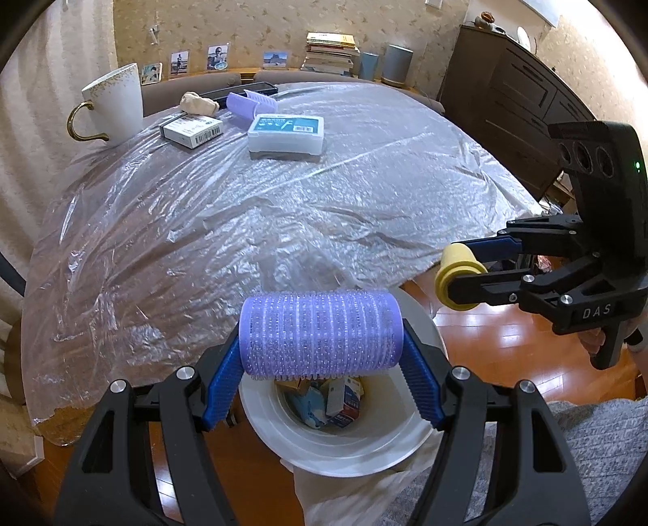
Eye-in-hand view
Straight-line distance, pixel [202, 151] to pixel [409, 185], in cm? 22.7 cm
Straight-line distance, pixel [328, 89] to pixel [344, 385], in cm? 56.6 cm
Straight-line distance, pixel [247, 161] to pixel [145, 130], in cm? 21.9 cm
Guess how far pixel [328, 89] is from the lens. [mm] 381 mm
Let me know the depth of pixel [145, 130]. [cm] 26.6 cm
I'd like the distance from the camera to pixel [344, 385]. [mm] 443 mm
